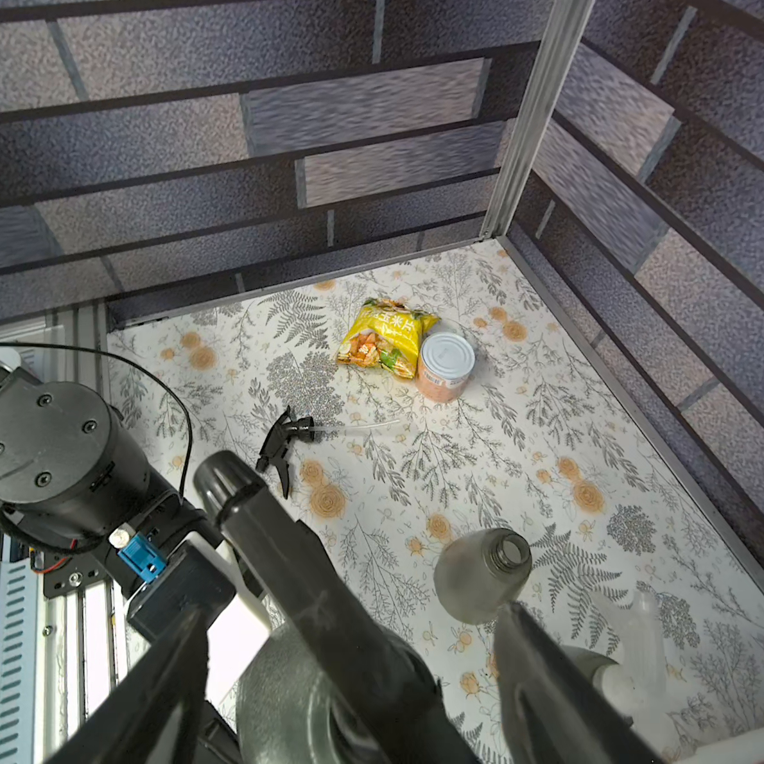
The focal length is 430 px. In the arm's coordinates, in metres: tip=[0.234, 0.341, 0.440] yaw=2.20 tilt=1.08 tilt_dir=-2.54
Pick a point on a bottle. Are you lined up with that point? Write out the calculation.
Bottle: pixel (485, 564)
Spot straight below the gripper: (325, 692)
Offset right in the picture ≈ 0.138 m
Offset up in the picture ≈ 0.088 m
Picture right, in the arm's axes = (cos(yaw), sin(yaw)) = (cos(2.20), sin(2.20)) = (-0.589, 0.808)
Picture up, in the arm's axes = (-sin(yaw), cos(yaw)) = (-0.808, -0.589)
Move = offset right × picture right + offset up × picture up = 0.138 × (-0.589, 0.808) + 0.088 × (-0.808, -0.589) = (-0.152, 0.060) m
Goal = tip + move = (0.234, 0.341) + (-0.152, 0.060) = (0.082, 0.401) m
Distance to move = √((-0.152)² + 0.060²) = 0.163 m
Lined up (within 0.02 m)? 0.163 ≥ 0.02, so no
